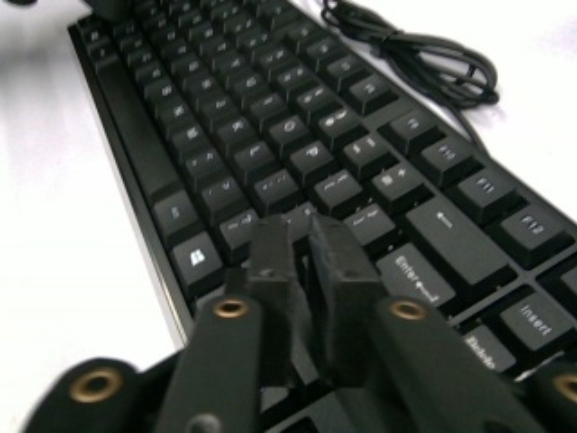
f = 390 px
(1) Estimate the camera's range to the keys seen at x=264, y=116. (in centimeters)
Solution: 17.5 cm
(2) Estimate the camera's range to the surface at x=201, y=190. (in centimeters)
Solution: 15.9 cm
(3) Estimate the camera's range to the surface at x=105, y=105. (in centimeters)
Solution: 20.6 cm
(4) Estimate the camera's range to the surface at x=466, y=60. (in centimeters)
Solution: 19.5 cm
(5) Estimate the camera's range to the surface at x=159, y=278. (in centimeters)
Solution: 14.5 cm
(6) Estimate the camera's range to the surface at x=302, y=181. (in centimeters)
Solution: 15.5 cm
